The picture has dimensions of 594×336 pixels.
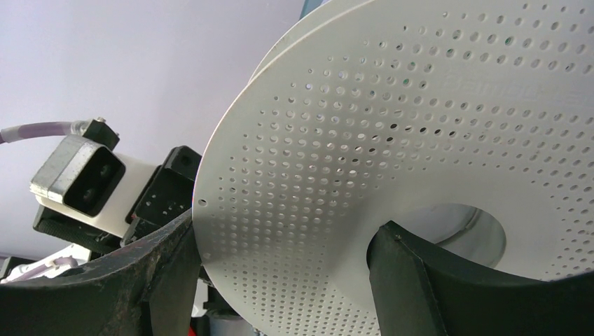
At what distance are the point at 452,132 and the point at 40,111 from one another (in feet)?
2.531

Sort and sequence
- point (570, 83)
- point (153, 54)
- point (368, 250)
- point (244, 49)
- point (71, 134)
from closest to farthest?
1. point (570, 83)
2. point (368, 250)
3. point (71, 134)
4. point (153, 54)
5. point (244, 49)

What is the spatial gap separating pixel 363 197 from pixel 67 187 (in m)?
0.175

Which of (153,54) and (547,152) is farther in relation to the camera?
(153,54)

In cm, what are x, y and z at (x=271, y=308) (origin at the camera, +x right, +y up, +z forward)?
(-1.2, -6.4, 13.9)

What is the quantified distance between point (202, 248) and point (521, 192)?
119 millimetres

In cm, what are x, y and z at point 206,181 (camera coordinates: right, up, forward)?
(-3.2, -0.4, 10.6)

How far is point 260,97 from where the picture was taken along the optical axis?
0.090 meters

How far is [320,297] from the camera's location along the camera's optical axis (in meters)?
0.133

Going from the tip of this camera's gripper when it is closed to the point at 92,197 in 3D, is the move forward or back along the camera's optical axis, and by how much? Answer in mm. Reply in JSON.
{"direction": "forward", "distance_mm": 50}

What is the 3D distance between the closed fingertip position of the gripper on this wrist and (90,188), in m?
0.139

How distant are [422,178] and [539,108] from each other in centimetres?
4.0

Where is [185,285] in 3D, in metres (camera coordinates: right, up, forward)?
(-0.039, -0.040, 0.104)

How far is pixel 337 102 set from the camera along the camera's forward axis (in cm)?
9.2

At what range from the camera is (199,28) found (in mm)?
625

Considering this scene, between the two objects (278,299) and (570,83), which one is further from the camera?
(278,299)

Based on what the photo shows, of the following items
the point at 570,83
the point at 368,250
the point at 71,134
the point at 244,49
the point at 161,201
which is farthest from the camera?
the point at 244,49

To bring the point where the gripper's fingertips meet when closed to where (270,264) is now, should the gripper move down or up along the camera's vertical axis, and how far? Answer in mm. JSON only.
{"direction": "down", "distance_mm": 18}

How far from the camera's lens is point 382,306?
112mm

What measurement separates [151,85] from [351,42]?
0.675 m

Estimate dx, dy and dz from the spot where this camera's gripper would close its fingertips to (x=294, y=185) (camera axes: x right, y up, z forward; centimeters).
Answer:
(0.3, 1.5, -4.4)

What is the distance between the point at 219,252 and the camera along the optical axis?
0.398 feet

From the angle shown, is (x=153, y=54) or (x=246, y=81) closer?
(x=153, y=54)

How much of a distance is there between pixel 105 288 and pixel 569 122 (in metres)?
0.134

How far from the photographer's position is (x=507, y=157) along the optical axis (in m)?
0.099

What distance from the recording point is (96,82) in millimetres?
613

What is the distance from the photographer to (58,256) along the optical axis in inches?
14.43
